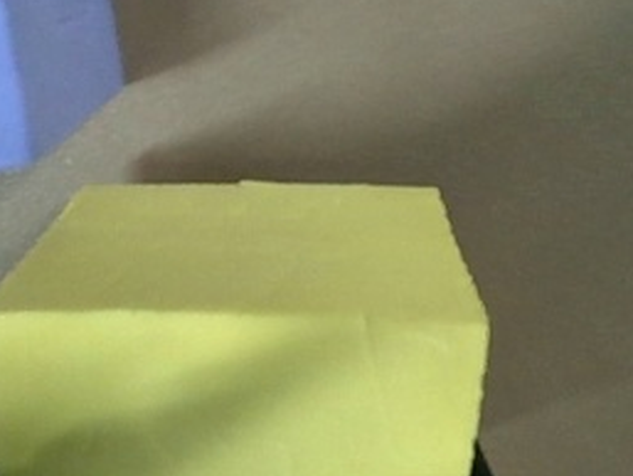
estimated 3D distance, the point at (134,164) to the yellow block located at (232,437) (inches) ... 3.2
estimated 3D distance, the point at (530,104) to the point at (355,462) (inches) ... 3.5
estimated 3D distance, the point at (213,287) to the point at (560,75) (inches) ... 3.5
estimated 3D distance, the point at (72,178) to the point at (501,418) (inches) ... 3.9
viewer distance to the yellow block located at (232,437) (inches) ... 4.8
